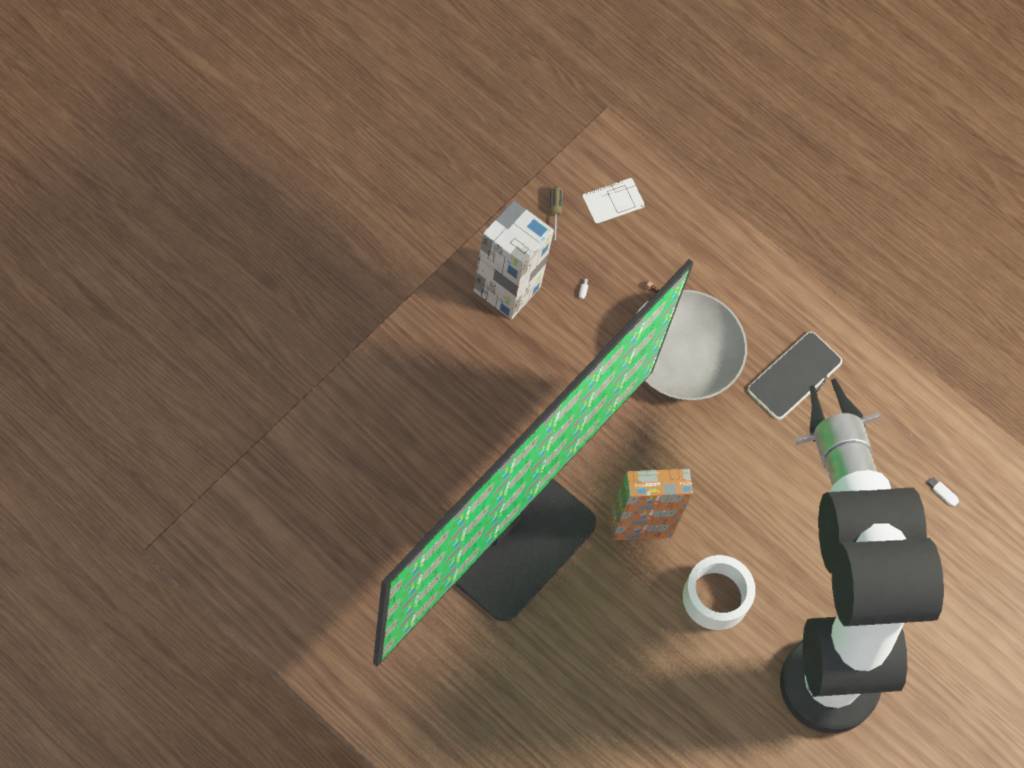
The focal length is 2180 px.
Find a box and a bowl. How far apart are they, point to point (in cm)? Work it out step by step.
Box: at (650, 504), depth ~ 306.8 cm
Bowl: at (699, 349), depth ~ 333.4 cm
Offset across the image ~ 24.1 cm
Depth offset = 333.4 - 306.8 = 26.6 cm
Total distance = sqrt(offset across the image**2 + depth offset**2) = sqrt(24.1**2 + 26.6**2) = 35.9 cm
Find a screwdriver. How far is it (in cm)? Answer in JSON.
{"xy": [556, 205], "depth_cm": 339.1}
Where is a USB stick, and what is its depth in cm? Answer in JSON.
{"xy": [943, 492], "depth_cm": 327.3}
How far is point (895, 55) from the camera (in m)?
4.50
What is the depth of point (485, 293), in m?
3.32
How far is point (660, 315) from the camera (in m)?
2.92
